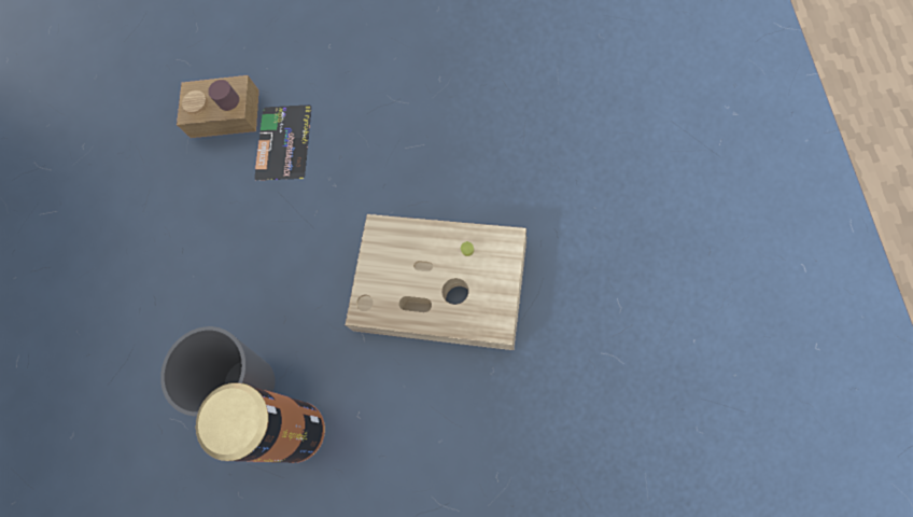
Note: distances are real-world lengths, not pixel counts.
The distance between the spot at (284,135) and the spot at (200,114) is 9cm.
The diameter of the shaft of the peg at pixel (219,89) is 2cm.
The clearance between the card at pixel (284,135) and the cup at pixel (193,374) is 18cm.
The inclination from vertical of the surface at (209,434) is 90 deg.
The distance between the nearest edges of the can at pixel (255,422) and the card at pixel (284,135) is 22cm.
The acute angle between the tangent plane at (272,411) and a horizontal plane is 90 deg.
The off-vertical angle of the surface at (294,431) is 0 deg.
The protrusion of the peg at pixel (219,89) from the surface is 2cm.
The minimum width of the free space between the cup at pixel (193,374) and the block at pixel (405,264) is 8cm.
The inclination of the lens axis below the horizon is 70 deg.
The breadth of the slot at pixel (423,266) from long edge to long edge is 1cm.
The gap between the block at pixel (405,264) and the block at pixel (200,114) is 17cm.
